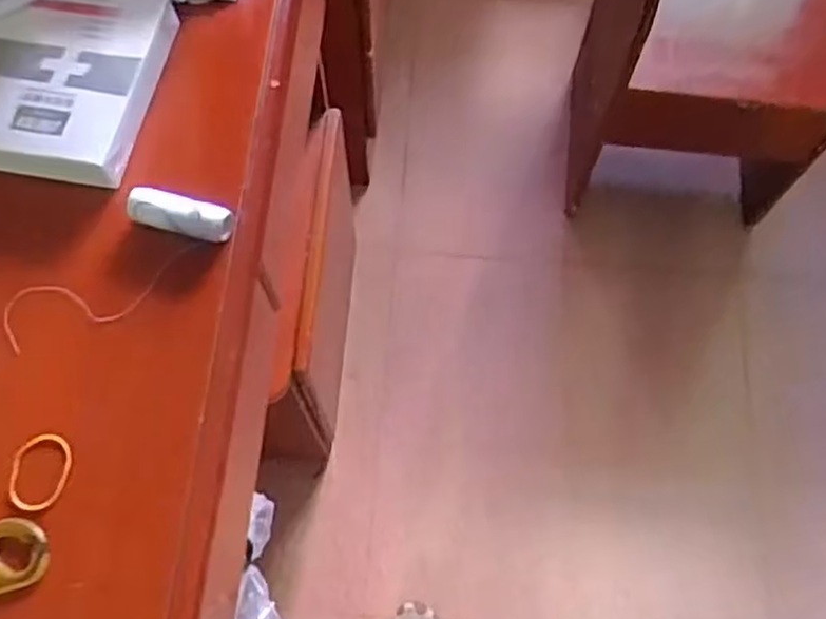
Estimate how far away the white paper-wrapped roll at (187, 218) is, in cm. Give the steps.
Endpoints: (126, 200), (234, 228)
True span ≈ 6.3 cm
Apparent span = sqrt((234 - 126)^2 + (228 - 200)^2) = 112 px
Focal length ≈ 740 px
Depth = focal length * true span / apparent span = 740 * 6.3 / 112 = 41.6 cm
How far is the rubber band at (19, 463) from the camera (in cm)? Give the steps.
Endpoints: (40, 434), (40, 513)
True span ≈ 4.0 cm
Apparent span = 513 - 434 = 79 px
Depth = focal length * true span / apparent span = 740 * 4.0 / 79 = 37.5 cm
